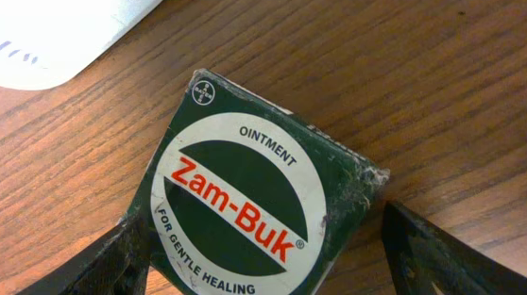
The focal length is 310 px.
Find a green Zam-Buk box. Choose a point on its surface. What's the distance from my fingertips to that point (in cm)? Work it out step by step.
Where the fingertips would meet: pixel (258, 236), depth ~ 9.5 cm
Green Zam-Buk box: pixel (260, 189), depth ~ 8.7 cm
Ahead = object depth - fingertip depth = 8.7 - 9.5 = -0.8 cm
Right of the fingertips ~ 0.1 cm
Down from the fingertips ~ -1.6 cm
Straight-line distance = sqrt(ahead**2 + right**2 + down**2) = sqrt((-0.8)**2 + 0.1**2 + (-1.6)**2) = 1.8 cm
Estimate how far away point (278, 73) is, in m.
0.11
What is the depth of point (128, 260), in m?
0.08
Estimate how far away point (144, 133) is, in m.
0.13
